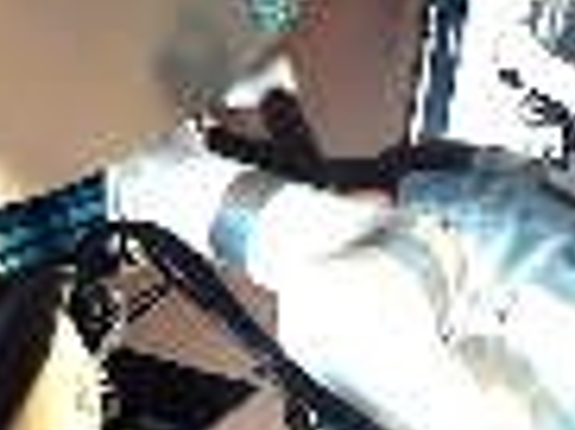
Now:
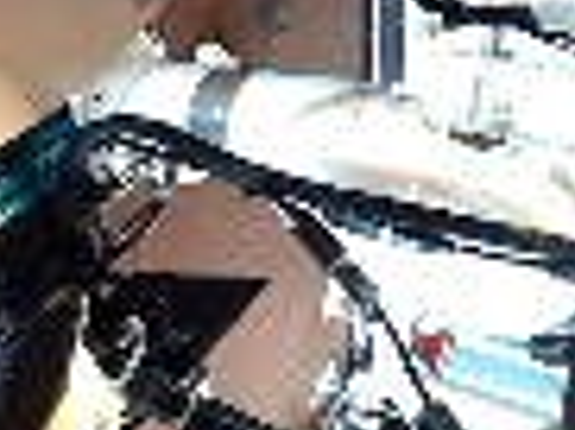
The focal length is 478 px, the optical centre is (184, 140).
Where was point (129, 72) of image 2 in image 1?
[171, 155]
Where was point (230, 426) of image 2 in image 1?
out of view
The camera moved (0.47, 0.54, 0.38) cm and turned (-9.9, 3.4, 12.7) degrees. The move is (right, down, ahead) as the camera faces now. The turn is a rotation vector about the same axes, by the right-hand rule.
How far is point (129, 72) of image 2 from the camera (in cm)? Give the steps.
Match in image 1: (171, 155)
Lens distortion: small
Corrected for the turn = (171, 155) rotated by (9.9, -3.4, -12.7) degrees = (137, 78)
Parallax in x = 137 - 129 = 8 px, too small to triangulate
Depth ≈ 44.6 cm
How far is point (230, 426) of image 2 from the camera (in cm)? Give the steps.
Match in image 1: out of view, so can't triangulate
Depth ≈ 67.5 cm
